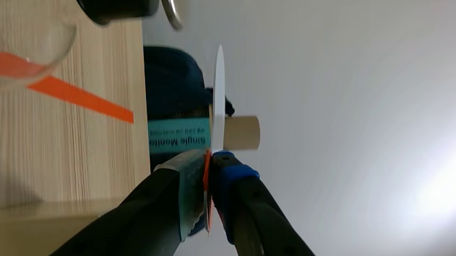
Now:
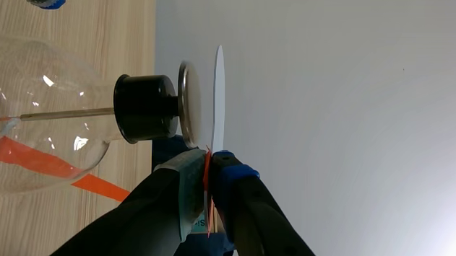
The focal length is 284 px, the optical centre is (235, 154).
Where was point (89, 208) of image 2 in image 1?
[76, 121]
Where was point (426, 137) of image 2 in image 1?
[445, 53]
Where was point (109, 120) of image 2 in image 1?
out of view
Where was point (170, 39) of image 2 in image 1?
out of view
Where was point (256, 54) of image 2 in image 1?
out of view
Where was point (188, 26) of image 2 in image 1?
out of view
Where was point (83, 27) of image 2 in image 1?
out of view
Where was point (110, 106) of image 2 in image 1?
out of view
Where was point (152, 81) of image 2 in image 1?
out of view
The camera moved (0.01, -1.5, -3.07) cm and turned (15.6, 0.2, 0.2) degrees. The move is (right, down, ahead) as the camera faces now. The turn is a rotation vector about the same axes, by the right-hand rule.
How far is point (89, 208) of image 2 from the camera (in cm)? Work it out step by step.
Match in image 1: (76, 121)
Lens distortion: small
Corrected for the turn = (76, 121) rotated by (-15.6, -0.2, -0.2) degrees = (74, 199)
Parallax in x = 74 - 89 = -15 px
Pixels from centre = 74 - 235 = -161 px
Depth = (focal length * move right - pixels from centre * move ahead) / parallax = (284 * 0.01 - (-161) * (-3.07)) / (-15) = (2.84 - 494.27) / (-15) = -491.43 / (-15) = 32.8 cm
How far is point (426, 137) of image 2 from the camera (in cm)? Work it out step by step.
Match in image 1: (445, 53)
Lens distortion: small
Corrected for the turn = (445, 53) rotated by (-15.6, -0.2, -0.2) degrees = (432, 134)
Parallax in x = 432 - 426 = 6 px, too small to triangulate
Depth: about 101.3 cm
